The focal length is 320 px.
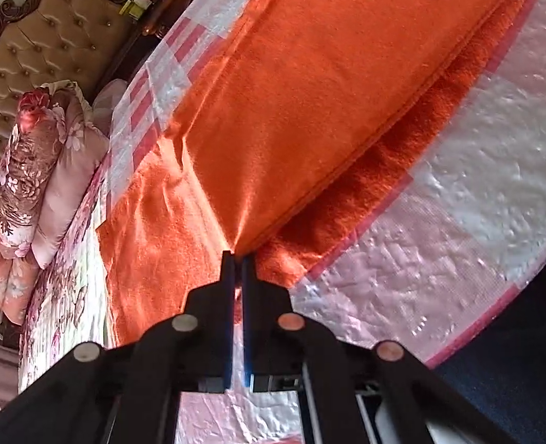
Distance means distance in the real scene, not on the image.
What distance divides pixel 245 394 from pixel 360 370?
85 millimetres

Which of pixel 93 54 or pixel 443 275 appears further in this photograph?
pixel 93 54

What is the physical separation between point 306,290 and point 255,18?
0.200m

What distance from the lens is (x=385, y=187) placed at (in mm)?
119

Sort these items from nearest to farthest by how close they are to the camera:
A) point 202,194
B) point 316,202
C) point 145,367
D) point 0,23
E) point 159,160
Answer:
point 145,367, point 316,202, point 202,194, point 159,160, point 0,23

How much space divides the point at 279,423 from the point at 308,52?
0.185 metres

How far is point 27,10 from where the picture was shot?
899 millimetres

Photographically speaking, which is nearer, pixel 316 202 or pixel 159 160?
pixel 316 202

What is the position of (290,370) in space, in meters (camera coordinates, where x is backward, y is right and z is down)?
(-0.072, 0.005, 0.037)

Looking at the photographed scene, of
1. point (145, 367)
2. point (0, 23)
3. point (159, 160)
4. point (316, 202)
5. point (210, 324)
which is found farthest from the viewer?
point (0, 23)

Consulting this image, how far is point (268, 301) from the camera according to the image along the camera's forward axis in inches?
3.73

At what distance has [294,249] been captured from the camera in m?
0.140

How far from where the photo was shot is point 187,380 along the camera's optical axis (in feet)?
0.221

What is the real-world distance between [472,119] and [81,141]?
3.762 ft

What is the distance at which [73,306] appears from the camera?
0.739 meters

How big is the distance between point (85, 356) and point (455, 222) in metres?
0.119

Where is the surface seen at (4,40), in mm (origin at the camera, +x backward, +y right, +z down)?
(-939, -1330, -868)

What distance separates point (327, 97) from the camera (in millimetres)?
138

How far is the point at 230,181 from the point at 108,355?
115 millimetres

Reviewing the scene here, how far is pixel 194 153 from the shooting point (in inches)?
7.79

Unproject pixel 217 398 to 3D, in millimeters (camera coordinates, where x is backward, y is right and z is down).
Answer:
(-142, -26, 91)

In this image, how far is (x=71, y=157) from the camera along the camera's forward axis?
92.5 cm

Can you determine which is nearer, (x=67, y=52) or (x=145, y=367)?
(x=145, y=367)
